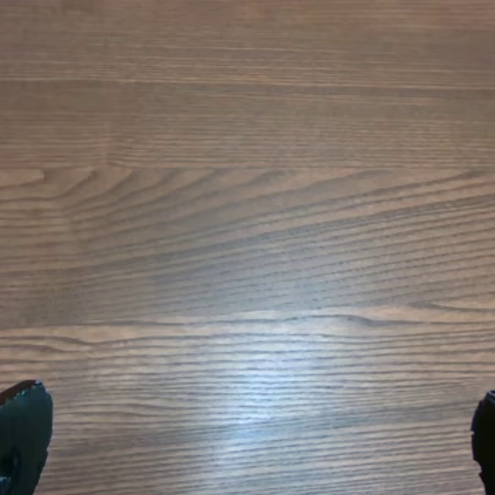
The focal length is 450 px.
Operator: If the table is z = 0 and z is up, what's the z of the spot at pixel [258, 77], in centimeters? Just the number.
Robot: 0.0
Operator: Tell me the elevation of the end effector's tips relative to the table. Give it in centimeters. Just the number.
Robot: 20.6
